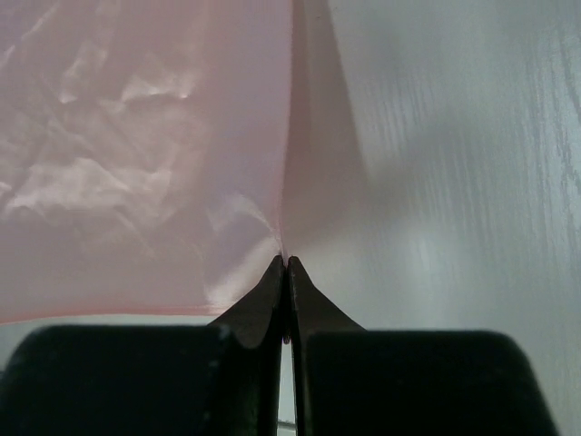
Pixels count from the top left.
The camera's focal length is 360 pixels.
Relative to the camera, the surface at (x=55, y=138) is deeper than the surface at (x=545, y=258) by 67 mm.
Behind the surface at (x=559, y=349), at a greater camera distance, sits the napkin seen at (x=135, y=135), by 41 mm.
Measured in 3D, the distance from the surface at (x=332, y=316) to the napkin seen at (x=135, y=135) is 187 mm.
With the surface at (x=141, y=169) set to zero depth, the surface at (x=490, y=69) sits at -71 mm.
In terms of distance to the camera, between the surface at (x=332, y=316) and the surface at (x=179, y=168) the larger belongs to the surface at (x=179, y=168).
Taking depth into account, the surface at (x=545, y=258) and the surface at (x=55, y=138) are 295 mm apart.
